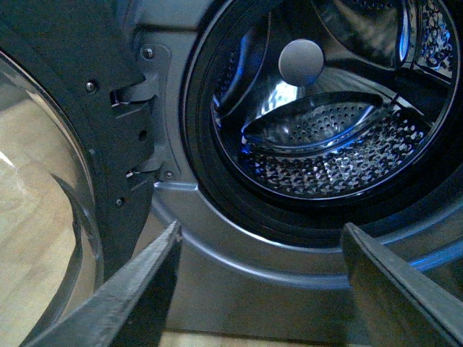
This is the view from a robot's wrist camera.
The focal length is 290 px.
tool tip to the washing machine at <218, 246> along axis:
23.5 cm
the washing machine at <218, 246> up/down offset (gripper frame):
down 23.1 cm
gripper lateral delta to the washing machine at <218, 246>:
left 2.9 cm
